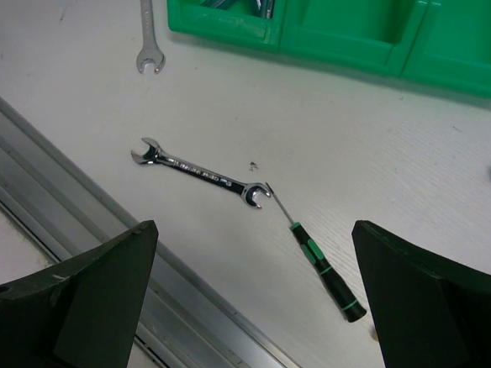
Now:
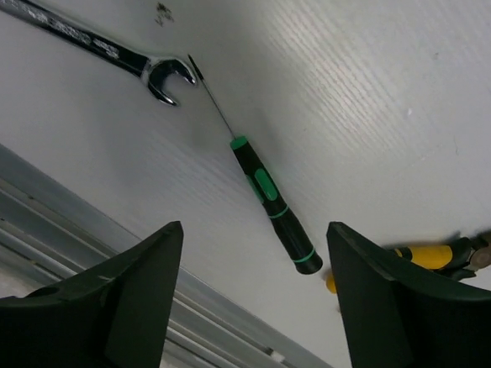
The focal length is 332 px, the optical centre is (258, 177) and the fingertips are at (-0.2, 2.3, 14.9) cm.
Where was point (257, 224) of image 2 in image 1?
[313, 284]
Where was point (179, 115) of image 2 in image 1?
[261, 214]
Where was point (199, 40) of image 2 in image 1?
[271, 176]
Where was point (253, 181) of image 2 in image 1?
[307, 246]
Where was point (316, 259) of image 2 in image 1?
[359, 306]
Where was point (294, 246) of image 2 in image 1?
[340, 295]
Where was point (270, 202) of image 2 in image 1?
[319, 261]
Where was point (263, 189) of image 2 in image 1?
[314, 251]
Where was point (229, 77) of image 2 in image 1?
[287, 192]
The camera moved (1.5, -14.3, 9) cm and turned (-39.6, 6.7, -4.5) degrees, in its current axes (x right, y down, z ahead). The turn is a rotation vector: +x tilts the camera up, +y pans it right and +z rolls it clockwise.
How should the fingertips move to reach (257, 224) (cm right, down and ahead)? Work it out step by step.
In image 1: (313, 284)
Lens distortion: small
With the camera's turn undone = (313, 284) rotated by (39.6, -6.7, 4.5) degrees = (274, 47)
Disparity in y = 47 − 224 = -177 px
Pixels from centre = 47 − 177 = -130 px
Depth = (focal length × move down − pixels from centre × move ahead) / disparity = (332 × (-14.3) − (-130) × 9) / (-177) = (-4747.6 − (-1170)) / (-177) = -3577.6 / (-177) = 20.2 cm
Right of the camera = (x − centre x) × depth / focal length = (257 − 258) × 20.2 / 332 = -0.1 cm
Down from the camera = (y − centre y) × depth / focal length = (224 − 177) × 20.2 / 332 = 2.9 cm
From the fingertips = (right, down, depth) − fingertips = (-0.1, 2.9, 20.2) − (-0.2, 2.3, 14.9) = (0.1, 0.6, 5.3) cm
Between the fingers? no
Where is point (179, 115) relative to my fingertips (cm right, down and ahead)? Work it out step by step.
In image 1: (261, 214)
Lens distortion: small
With the camera's turn undone = (261, 214) rotated by (39.6, -6.7, 4.5) degrees = (224, -43)
Disparity in y = -43 − 115 = -158 px
Pixels from centre = -43 − 177 = -220 px
Depth = (focal length × move down − pixels from centre × move ahead) / disparity = (332 × (-14.3) − (-220) × 9) / (-158) = (-4747.6 − (-1980)) / (-158) = -2767.6 / (-158) = 17.5 cm
Right of the camera = (x − centre x) × depth / focal length = (179 − 258) × 17.5 / 332 = -4.2 cm
Down from the camera = (y − centre y) × depth / focal length = (115 − 177) × 17.5 / 332 = -3.3 cm
From the fingertips = (right, down, depth) − fingertips = (-4.2, -3.3, 17.5) − (-0.2, 2.3, 14.9) = (-4.0, -5.6, 2.6) cm
Between the fingers? no
